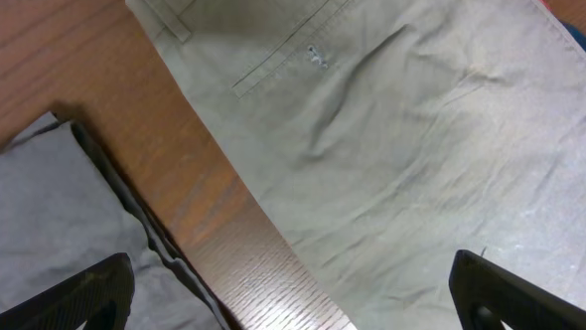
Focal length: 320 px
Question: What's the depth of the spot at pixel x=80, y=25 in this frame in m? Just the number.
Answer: 0.275

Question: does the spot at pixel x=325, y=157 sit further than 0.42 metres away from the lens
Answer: Nope

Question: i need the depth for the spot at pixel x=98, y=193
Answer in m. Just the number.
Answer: 0.282

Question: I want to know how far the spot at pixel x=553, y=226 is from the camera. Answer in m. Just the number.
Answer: 0.278

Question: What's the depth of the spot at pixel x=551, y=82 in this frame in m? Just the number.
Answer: 0.261

